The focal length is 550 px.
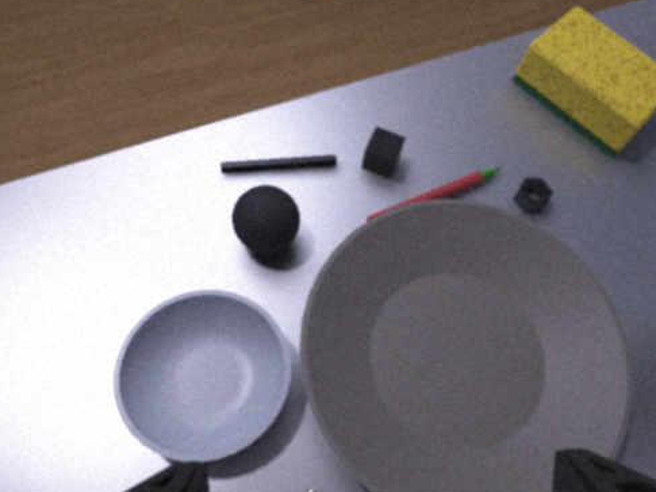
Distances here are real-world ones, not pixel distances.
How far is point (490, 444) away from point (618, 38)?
27.6 cm

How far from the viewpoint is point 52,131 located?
115.4 centimetres

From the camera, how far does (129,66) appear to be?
1.241 meters

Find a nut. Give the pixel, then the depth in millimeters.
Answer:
(534, 188), 339 millimeters

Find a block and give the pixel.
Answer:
[383, 152]

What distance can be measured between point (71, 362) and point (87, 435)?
0.037 m

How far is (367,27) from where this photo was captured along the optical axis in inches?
53.05

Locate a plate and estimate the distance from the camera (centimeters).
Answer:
(463,362), 28.7 centimeters

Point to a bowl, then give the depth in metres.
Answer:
(200, 375), 0.276 metres

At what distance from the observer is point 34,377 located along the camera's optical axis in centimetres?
27.5

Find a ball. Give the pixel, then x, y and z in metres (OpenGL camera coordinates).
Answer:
(265, 218), at (-0.031, 0.014, -0.282)

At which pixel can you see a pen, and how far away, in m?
[447, 189], 0.329 m

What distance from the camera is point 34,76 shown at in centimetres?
121.1

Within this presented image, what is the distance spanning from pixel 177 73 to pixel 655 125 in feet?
3.518

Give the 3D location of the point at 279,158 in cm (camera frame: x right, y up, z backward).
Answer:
(-2.9, 5.2, -33.1)

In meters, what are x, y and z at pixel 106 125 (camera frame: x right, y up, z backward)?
(-0.456, 0.249, -1.171)

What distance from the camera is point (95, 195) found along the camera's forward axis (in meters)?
0.320

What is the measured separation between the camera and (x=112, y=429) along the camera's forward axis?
266 millimetres

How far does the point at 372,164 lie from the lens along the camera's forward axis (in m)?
0.333
